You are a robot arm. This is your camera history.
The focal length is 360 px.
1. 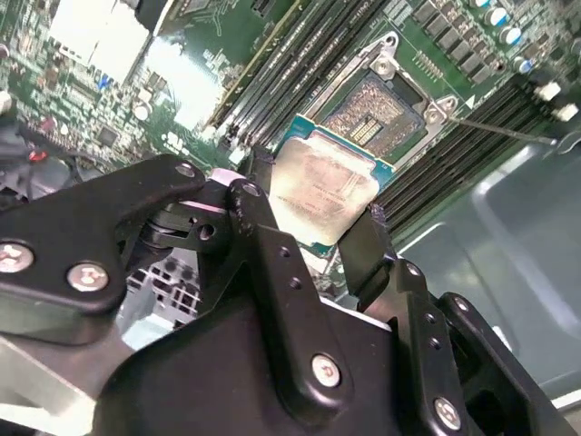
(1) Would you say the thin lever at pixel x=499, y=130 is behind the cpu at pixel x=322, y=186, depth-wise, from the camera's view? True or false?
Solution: True
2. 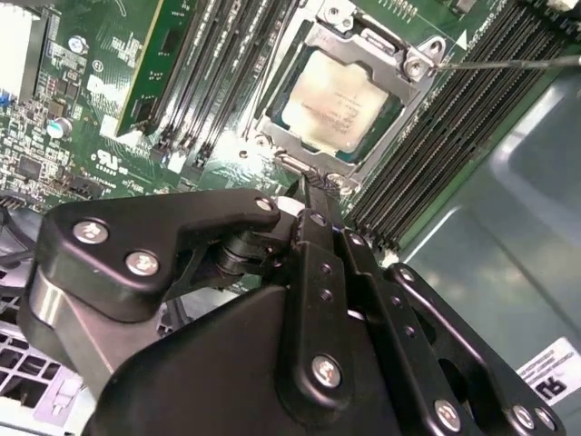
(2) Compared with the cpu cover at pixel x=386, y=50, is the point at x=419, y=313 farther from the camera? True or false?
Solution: False
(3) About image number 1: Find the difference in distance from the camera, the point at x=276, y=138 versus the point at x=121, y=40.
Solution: Roughly 3.9 centimeters
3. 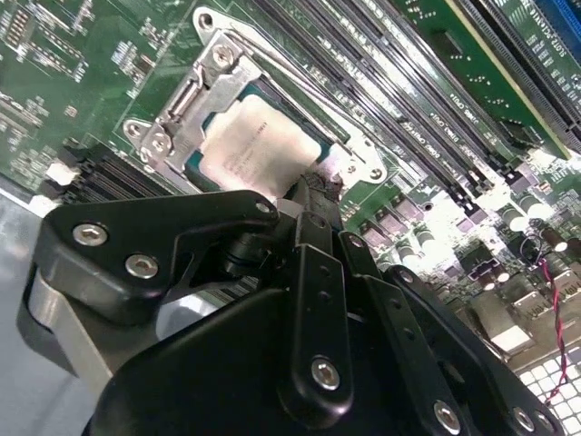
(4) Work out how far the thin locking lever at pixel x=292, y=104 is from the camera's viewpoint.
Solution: Roughly 14.6 centimeters
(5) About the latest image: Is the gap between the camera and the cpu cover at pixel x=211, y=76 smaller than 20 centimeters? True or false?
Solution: True
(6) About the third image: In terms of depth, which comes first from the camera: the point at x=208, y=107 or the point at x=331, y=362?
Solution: The point at x=331, y=362
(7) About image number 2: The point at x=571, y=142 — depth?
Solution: Roughly 16.3 centimeters
